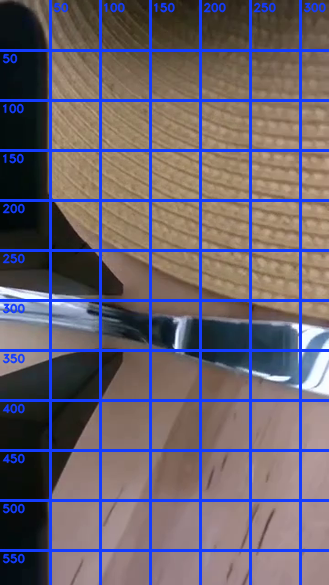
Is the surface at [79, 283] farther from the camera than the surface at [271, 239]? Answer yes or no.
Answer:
No
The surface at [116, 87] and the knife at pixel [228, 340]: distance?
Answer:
0.107m
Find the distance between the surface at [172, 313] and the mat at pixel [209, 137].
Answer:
0.064m
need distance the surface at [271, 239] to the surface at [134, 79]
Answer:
0.083m
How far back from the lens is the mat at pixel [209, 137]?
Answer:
0.105m
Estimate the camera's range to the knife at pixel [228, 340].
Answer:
0.098m
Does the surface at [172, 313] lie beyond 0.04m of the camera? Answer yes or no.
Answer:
Yes
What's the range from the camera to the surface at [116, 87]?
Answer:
0.117m
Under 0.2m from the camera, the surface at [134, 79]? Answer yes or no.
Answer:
Yes
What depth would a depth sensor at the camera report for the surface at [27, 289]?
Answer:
0.084m
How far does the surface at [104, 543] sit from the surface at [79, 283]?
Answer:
0.098m
